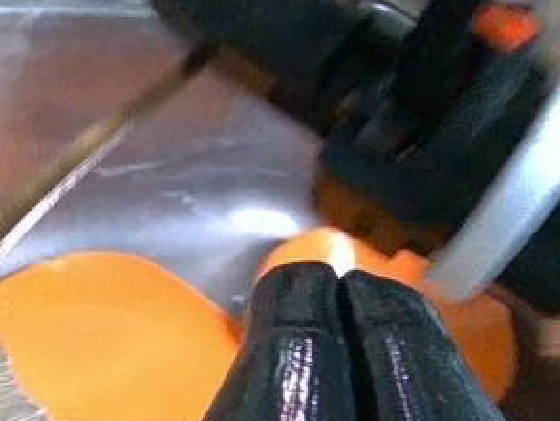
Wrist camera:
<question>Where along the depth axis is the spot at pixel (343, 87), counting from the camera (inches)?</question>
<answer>7.0 inches</answer>
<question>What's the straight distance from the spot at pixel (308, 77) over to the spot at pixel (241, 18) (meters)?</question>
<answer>0.021 meters</answer>
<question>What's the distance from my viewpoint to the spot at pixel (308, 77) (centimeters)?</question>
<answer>17.7 centimeters</answer>
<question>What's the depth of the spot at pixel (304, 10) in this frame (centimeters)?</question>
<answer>17.6 centimeters</answer>
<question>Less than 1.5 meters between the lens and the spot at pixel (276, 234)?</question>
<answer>yes</answer>
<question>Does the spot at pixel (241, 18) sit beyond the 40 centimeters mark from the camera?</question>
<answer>no</answer>
